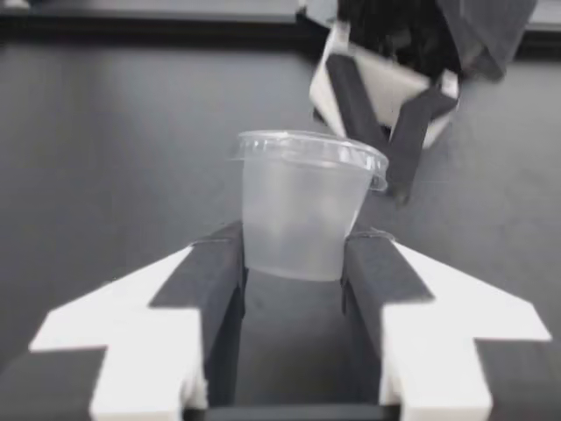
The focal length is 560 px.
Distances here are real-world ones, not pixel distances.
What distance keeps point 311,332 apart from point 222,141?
0.18 m

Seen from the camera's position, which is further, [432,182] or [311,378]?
[432,182]

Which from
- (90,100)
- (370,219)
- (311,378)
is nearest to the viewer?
(311,378)

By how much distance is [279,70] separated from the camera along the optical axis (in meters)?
0.49

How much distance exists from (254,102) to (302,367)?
0.25 m

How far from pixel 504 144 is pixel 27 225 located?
1.072ft

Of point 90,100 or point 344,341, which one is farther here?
point 90,100

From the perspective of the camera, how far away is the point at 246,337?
285mm

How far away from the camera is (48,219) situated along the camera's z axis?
0.36 meters

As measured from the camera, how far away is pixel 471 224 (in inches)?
13.32

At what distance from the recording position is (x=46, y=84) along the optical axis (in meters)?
0.50

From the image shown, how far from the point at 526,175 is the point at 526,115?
7.5cm

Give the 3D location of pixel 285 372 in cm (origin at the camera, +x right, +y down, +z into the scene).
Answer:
(-0.6, 8.0, 27.0)

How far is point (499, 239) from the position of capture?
32.7cm

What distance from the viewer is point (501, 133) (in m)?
0.41

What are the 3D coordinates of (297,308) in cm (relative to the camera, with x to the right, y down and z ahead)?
(0.0, 5.4, 29.8)

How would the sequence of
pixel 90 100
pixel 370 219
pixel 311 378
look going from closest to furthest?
1. pixel 311 378
2. pixel 370 219
3. pixel 90 100

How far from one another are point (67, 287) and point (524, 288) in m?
0.25

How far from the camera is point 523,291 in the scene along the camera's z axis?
298 millimetres

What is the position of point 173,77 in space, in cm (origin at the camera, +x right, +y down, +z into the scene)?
(-11.0, -11.5, 49.5)

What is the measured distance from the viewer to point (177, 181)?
382mm

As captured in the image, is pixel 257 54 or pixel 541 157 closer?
pixel 541 157

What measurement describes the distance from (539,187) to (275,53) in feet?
0.89
